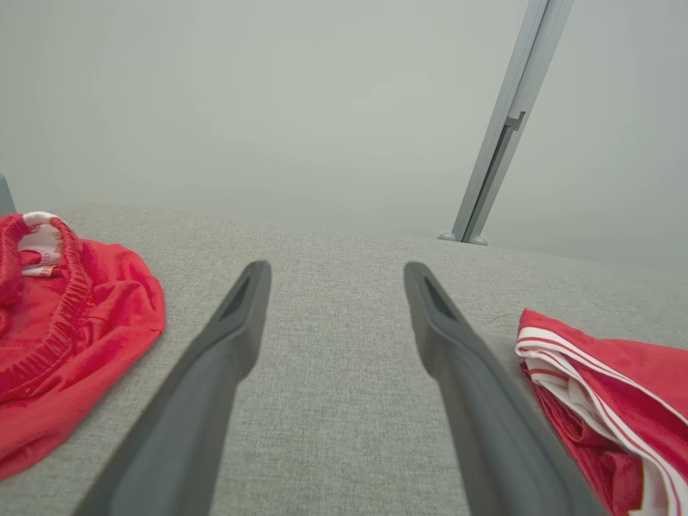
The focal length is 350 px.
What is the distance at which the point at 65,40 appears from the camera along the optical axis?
1.866 feet

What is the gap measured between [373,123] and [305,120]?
0.122m

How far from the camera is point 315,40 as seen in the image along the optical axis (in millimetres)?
567

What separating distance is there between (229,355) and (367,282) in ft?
0.833

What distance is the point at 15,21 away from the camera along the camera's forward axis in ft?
1.809

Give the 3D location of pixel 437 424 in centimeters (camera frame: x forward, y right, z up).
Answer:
(20.8, 5.5, -9.8)

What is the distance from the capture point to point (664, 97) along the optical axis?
23.25 inches

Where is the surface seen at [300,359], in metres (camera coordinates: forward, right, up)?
(0.236, -0.029, -0.068)

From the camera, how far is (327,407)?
0.685ft

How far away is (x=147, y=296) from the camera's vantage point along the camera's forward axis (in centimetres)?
24.9

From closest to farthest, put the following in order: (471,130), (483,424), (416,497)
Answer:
(483,424) → (416,497) → (471,130)

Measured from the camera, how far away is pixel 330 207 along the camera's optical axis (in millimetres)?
722

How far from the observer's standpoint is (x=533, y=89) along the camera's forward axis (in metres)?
0.598

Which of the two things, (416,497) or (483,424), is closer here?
(483,424)

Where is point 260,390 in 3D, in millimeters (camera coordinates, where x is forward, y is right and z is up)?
(212, -50, -80)

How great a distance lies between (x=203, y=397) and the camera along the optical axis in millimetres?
65

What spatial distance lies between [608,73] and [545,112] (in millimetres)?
116

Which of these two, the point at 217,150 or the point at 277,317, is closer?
the point at 277,317

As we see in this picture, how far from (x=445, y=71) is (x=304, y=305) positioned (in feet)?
1.673

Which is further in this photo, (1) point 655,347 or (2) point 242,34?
(2) point 242,34

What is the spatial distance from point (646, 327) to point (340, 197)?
1.708 feet

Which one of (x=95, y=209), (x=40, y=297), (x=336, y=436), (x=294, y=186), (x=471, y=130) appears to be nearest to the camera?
(x=336, y=436)

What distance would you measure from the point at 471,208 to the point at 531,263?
1.069 feet
